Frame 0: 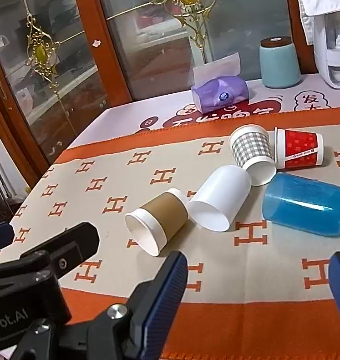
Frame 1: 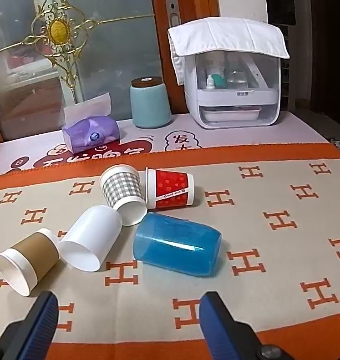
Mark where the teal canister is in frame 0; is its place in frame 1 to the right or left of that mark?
Left
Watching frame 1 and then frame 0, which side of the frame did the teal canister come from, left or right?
Left
